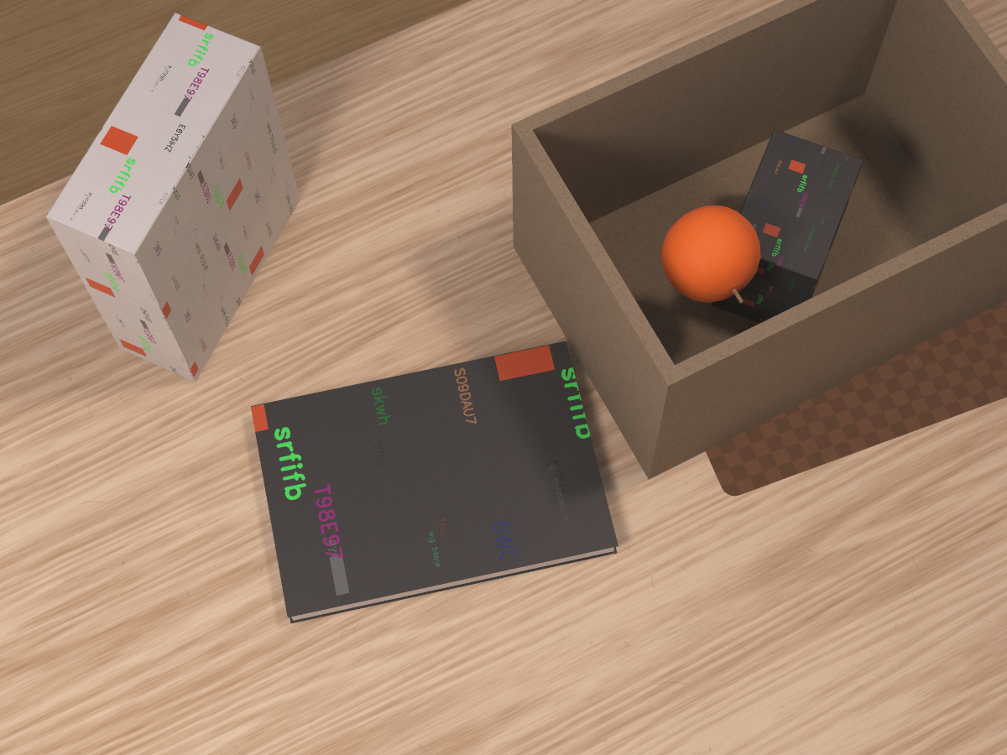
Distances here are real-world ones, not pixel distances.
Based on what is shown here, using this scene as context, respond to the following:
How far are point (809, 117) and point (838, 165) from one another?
127mm

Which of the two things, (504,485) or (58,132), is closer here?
(504,485)

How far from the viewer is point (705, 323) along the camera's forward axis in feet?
3.89

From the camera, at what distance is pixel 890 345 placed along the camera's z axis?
1.15 m

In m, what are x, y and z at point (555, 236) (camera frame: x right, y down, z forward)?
(0.033, -0.090, 1.083)

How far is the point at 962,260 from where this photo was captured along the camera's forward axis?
1056 mm

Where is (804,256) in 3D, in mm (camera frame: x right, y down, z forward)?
(197, -79, 1102)

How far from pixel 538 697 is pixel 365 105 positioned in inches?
18.22

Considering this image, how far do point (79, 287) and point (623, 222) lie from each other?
15.49 inches

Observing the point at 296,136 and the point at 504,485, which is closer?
the point at 504,485

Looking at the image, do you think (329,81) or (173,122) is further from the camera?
(329,81)

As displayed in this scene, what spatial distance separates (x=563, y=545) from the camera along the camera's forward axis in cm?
111.1

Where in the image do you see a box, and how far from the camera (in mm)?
(180, 196), 1021 mm

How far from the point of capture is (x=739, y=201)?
122.3cm

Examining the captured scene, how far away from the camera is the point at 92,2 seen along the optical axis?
241.0 cm

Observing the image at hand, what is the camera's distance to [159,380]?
1178 mm

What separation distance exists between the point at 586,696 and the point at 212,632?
24.9 centimetres

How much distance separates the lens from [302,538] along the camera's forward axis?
1.11 meters
